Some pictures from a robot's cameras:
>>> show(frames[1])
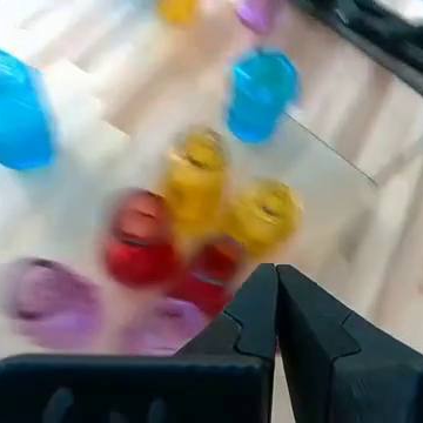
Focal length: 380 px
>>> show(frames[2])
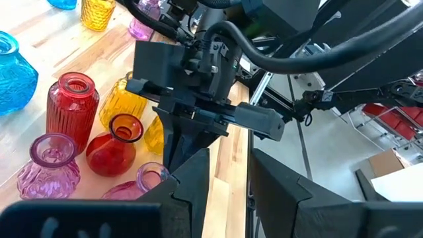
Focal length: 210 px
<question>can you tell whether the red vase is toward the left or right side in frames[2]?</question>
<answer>Left</answer>
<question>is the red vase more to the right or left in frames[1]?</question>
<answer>Left</answer>
